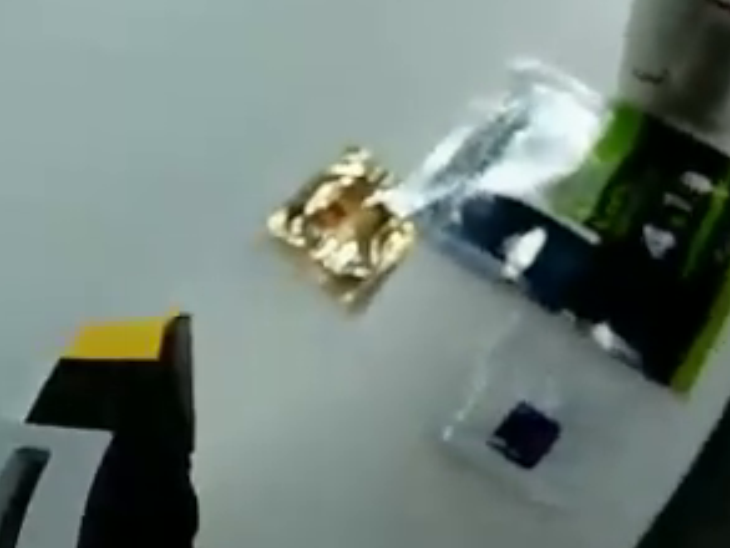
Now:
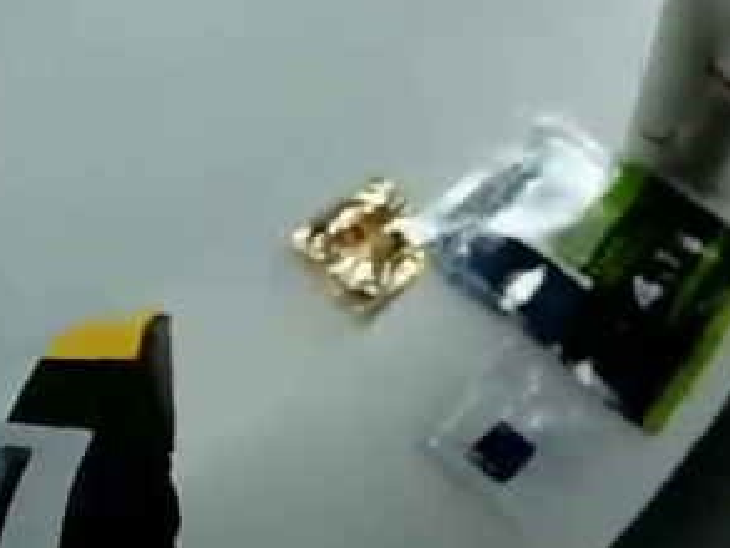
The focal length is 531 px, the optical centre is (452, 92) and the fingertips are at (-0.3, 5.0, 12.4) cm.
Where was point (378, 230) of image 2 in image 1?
[359, 205]
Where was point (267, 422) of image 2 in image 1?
[268, 427]
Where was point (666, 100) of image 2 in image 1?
[658, 35]
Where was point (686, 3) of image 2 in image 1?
out of view
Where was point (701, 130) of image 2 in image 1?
[698, 63]
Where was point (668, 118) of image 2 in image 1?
[662, 54]
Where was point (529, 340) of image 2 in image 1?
[536, 307]
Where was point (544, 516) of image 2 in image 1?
[578, 498]
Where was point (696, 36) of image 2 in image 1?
out of view
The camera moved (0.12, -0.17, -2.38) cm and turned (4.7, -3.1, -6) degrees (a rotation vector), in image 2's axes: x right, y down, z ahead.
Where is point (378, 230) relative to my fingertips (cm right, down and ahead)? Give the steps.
Match in image 1: (359, 205)
Lens distortion: too large to triangulate
Depth: about 26.7 cm
Right of the camera: about -3.9 cm
Down from the camera: about 7.1 cm
Offset = (right, down, depth) - fingertips = (-3.9, 7.1, 26.7) - (-0.3, 5.0, 12.4) = (-3.6, 2.1, 14.3) cm
Would the fingertips close on that exact spot? no
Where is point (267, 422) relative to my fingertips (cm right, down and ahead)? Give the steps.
Match in image 1: (268, 427)
Lens distortion: significant, but it mostly cancels in the depth
With the camera's turn undone = (268, 427) rotated by (-4.7, 3.1, 6) degrees = (253, 463)
Parallax in y = 463 - 422 = 41 px
Pixels from centre = 463 - 92 = 371 px
Depth = (focal length * move down - pixels from centre * move ahead) / parallax = (531 * (-0.17) - 371 * (-2.38)) / 41 = (-90.27 - (-882.98)) / 41 = 792.71 / 41 = 19.3 cm
Right of the camera: about -8.3 cm
Down from the camera: about 14.7 cm
Offset = (right, down, depth) - fingertips = (-8.3, 14.7, 19.3) - (-0.3, 5.0, 12.4) = (-8.0, 9.7, 6.9) cm
Would the fingertips close on that exact spot? no
